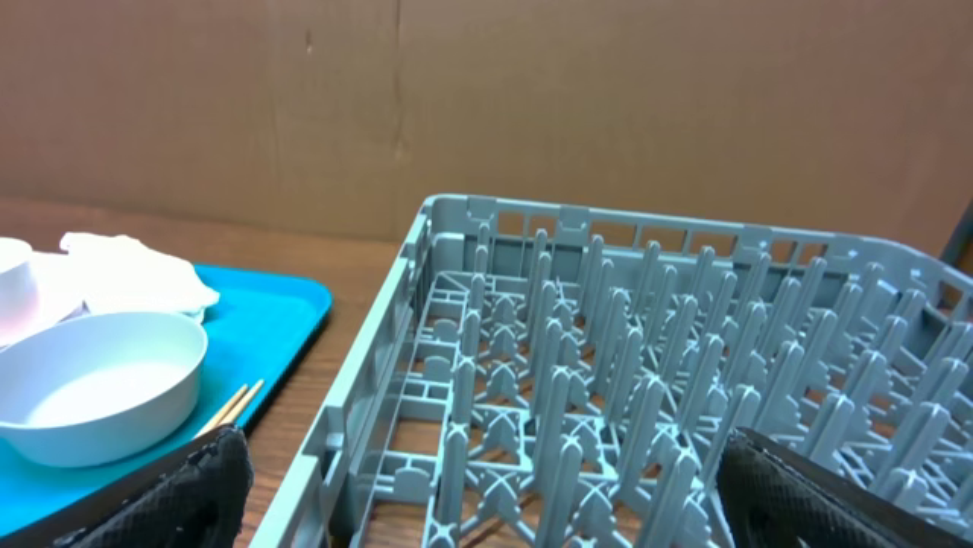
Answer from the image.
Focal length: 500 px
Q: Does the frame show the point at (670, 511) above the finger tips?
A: no
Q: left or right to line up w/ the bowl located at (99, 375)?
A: left
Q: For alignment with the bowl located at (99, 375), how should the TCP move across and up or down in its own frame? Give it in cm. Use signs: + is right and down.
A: -27.1, 13.8
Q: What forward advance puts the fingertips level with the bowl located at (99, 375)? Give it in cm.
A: 20.9
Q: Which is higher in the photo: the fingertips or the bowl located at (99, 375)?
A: the bowl located at (99, 375)
